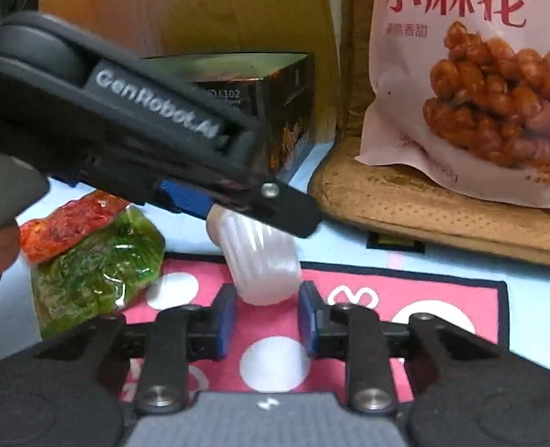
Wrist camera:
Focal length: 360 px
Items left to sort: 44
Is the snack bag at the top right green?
No, the snack bag is pink.

Compute the depth of the point @ <260, 263> in camera coordinates. Give it in centimetres.
13.9 cm

I want the one farther from the camera, the surface at <254, 293> or the surface at <456, 261>.
the surface at <456, 261>

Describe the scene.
A dark gripper labelled GenRobot.AI reaches over a pink mat with white dots, near a small whitish ribbed object. Small red and green wrapped packets lie on the left. Behind them are a dark box and a wooden board with a pink bag of brown snacks.

Of the surface at <535, 375> and the surface at <455, 347>, which sits deeper in the scene?
the surface at <455, 347>

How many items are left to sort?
44 items

